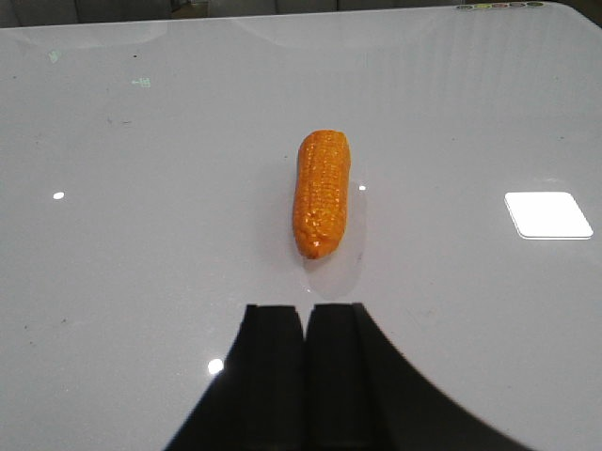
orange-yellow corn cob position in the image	(321,194)
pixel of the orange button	not visible
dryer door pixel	can't see any dryer door
